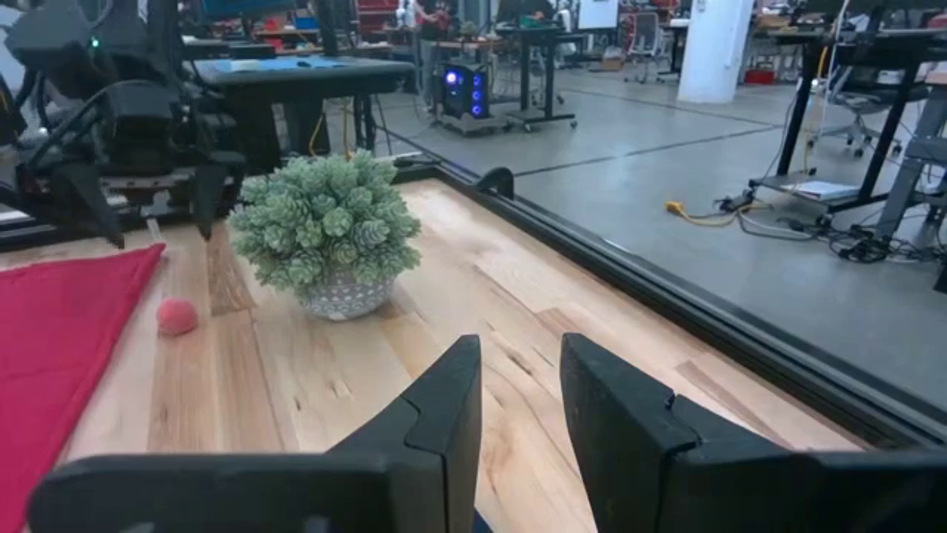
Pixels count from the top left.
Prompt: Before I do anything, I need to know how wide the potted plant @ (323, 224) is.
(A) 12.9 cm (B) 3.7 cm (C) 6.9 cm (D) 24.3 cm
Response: A

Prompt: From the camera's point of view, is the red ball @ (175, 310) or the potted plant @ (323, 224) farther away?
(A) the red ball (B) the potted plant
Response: A

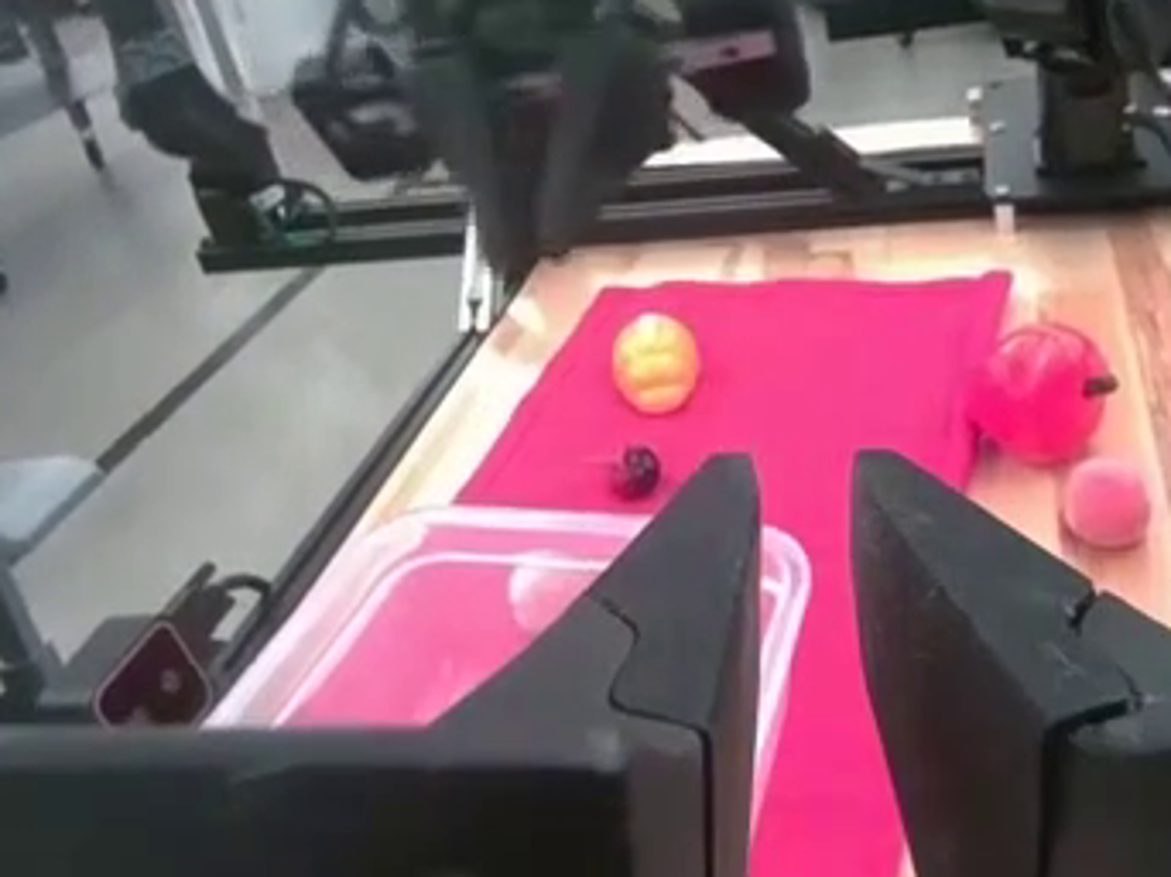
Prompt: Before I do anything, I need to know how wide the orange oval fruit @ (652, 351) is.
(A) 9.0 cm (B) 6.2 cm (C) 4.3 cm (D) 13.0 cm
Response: C

